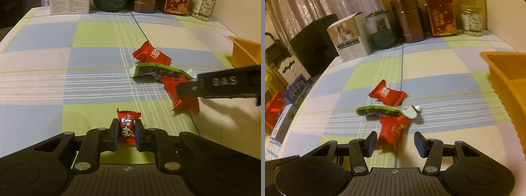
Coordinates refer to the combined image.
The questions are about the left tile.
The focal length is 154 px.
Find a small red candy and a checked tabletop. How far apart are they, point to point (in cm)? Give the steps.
Small red candy: at (128, 126), depth ≈ 14.5 cm
Checked tabletop: at (39, 78), depth ≈ 22.1 cm
Gap in the image plane ≈ 15.2 cm
Depth gap = 22.1 − 14.5 = 7.6 cm
Distance = √(gap in the image plane² + depth gap²) = √(15.2² + 7.6²) = 17.0 cm
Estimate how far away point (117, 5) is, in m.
0.46
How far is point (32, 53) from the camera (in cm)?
26.7
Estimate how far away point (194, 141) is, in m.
0.08
